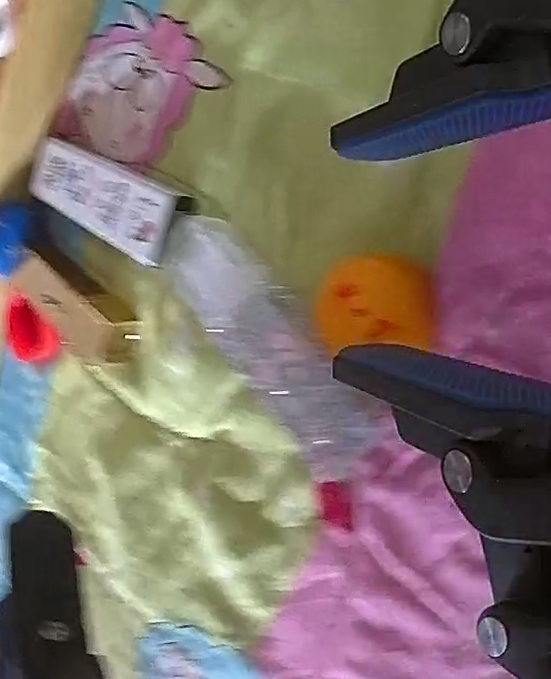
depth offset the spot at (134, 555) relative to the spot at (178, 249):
0.045 m.
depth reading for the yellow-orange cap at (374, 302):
0.134 m.
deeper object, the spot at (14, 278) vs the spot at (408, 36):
The spot at (14, 278).
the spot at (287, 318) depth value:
0.146 m.
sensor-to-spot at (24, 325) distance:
0.223 m.
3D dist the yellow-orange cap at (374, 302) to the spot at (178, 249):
0.060 m.
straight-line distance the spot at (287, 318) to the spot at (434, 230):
0.044 m.
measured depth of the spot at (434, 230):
0.138 m.
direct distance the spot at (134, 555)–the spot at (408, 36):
0.201 m.
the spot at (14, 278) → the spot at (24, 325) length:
0.024 m.
